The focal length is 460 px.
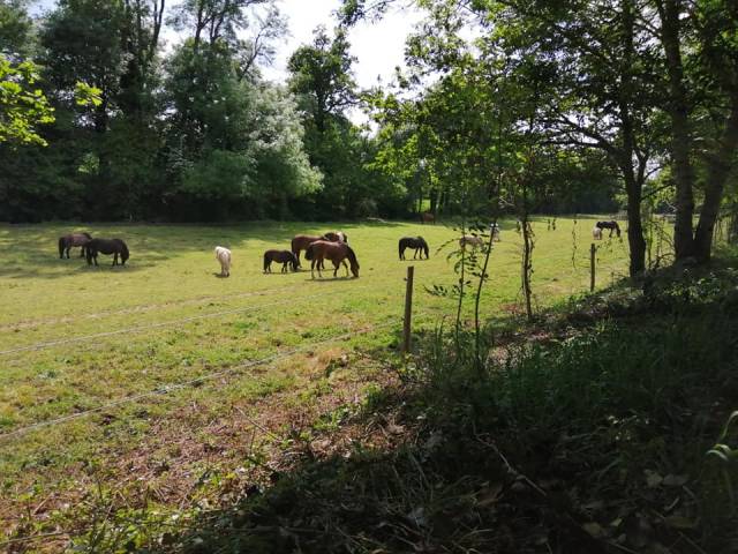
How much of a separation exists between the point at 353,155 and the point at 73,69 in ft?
86.6

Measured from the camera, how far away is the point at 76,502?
3.72 m

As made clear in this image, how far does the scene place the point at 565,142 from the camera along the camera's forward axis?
1069 cm

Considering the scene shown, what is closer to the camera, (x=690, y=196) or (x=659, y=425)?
(x=659, y=425)

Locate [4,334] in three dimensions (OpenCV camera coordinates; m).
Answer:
(-7.73, 1.21, 9.82)

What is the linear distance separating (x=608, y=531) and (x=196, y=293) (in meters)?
14.2

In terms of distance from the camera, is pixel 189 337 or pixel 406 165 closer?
pixel 189 337

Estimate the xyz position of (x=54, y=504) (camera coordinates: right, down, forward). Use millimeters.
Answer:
(-2605, 1888, 3844)

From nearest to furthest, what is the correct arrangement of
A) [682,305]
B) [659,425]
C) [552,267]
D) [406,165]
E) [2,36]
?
[659,425] < [682,305] < [406,165] < [552,267] < [2,36]

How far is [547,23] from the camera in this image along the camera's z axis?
8.38 m

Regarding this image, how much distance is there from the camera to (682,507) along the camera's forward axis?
6.86 ft

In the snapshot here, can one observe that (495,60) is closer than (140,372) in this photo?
No

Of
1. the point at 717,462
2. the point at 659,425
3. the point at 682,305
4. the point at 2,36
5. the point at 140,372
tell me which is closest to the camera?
the point at 717,462

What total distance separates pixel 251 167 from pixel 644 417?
116 ft

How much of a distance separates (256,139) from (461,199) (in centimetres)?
3466

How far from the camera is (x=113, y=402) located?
6.45 m

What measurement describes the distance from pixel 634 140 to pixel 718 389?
8.31 meters

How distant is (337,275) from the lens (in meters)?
19.6

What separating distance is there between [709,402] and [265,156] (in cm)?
3651

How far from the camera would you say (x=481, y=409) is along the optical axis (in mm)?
3158

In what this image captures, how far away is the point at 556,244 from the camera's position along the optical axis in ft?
106

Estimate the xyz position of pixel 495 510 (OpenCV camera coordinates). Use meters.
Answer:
(0.63, 1.16, 2.30)

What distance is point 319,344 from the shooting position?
29.9ft
